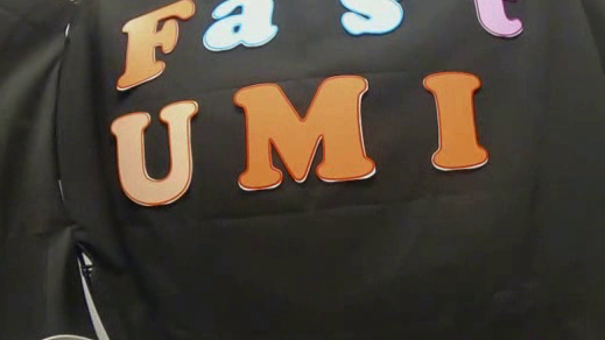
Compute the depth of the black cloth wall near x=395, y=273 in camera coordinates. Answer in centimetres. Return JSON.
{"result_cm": 104.7}
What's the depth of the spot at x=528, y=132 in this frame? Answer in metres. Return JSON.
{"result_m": 1.032}
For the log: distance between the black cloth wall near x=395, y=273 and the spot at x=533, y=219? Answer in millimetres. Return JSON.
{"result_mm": 464}
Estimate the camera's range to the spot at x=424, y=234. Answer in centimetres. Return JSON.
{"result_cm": 104.3}
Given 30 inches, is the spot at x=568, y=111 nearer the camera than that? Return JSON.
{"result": false}
